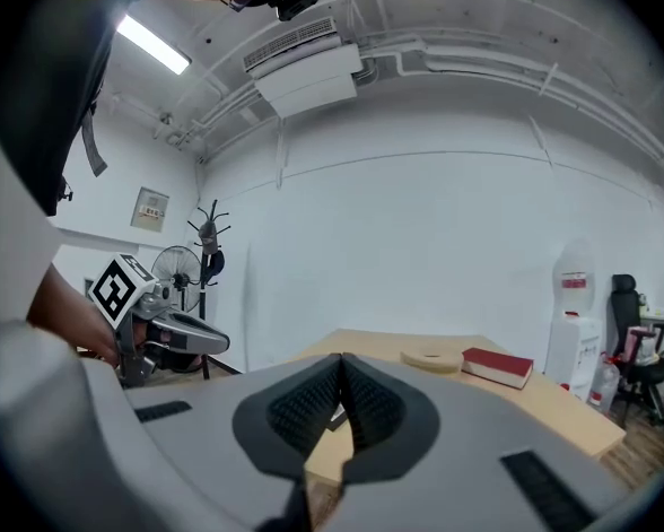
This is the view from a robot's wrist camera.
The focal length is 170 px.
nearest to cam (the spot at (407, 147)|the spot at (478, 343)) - The spot at (478, 343).
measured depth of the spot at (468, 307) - 91 centimeters.
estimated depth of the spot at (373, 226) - 123 centimeters.
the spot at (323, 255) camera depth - 135 centimeters.
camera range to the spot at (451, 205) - 103 centimeters.
